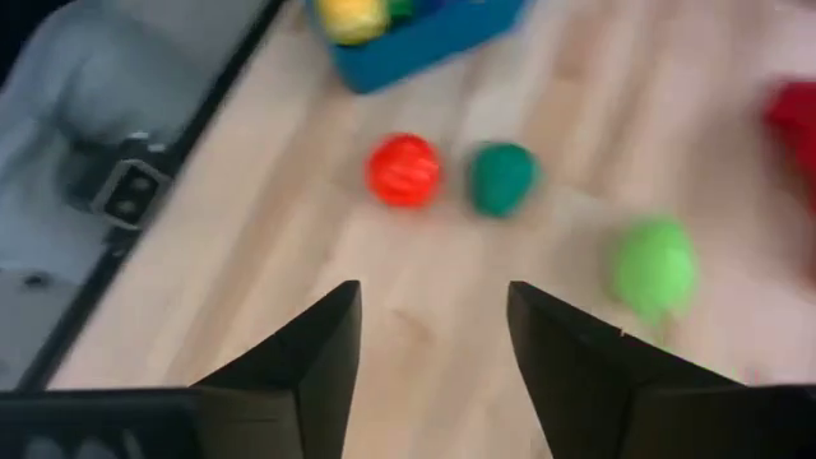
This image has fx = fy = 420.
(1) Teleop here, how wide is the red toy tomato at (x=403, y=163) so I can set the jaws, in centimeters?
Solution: approximately 5.1 cm
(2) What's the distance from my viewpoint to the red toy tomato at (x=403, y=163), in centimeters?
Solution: approximately 28.5 cm
